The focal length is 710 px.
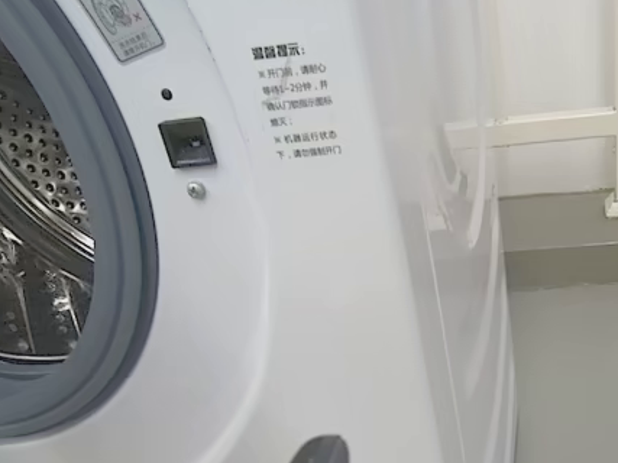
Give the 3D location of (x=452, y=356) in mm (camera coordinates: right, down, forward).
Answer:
(78, 68, 379)

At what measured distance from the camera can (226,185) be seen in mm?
340

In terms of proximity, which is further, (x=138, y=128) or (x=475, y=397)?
(x=475, y=397)

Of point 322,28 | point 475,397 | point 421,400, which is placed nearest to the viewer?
point 322,28

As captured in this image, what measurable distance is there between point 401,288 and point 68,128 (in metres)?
0.163

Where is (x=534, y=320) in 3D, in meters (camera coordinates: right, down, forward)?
(0.311, 0.121, 0.945)

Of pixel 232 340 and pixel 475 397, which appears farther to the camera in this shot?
pixel 475 397

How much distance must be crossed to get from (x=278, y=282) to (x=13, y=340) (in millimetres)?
366

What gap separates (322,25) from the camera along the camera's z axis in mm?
283

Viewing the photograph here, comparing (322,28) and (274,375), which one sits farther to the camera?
(274,375)

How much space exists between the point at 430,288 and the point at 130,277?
148 millimetres

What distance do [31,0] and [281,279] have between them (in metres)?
0.151

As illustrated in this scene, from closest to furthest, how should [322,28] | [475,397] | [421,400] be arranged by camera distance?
[322,28], [421,400], [475,397]

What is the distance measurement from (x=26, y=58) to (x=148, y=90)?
51 millimetres

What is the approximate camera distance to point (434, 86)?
0.389 metres

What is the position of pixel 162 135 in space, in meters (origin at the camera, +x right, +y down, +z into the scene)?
(-0.061, -0.040, 0.338)

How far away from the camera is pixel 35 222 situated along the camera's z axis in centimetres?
72.6

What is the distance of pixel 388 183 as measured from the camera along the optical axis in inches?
11.90

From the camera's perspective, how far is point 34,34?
13.22 inches

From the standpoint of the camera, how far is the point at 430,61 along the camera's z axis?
1.262ft

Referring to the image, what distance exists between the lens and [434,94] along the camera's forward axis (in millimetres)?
388

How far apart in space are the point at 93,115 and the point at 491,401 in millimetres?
338

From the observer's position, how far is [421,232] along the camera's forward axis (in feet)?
1.116
